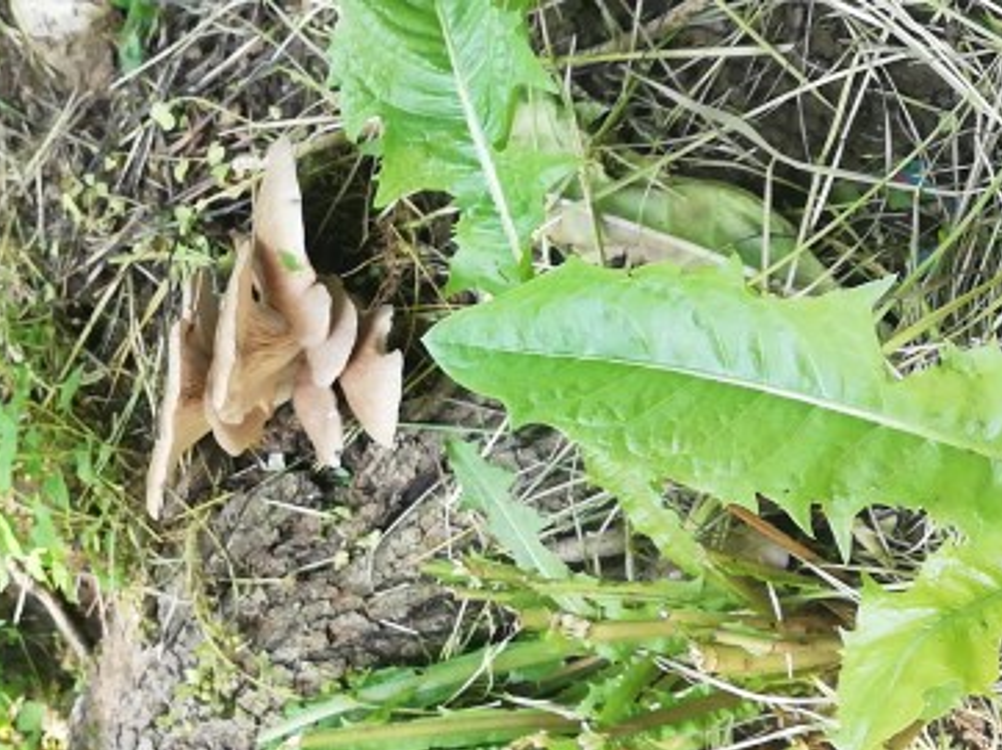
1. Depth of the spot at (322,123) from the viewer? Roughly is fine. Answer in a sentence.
Measured from the camera, the spot at (322,123) is 65 centimeters away.
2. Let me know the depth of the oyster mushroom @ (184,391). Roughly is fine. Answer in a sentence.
The camera sees the oyster mushroom @ (184,391) at a depth of 65 centimeters.
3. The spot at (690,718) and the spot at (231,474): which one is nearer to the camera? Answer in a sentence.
Checking the spot at (690,718) against the spot at (231,474), the one with less depth is the spot at (690,718).
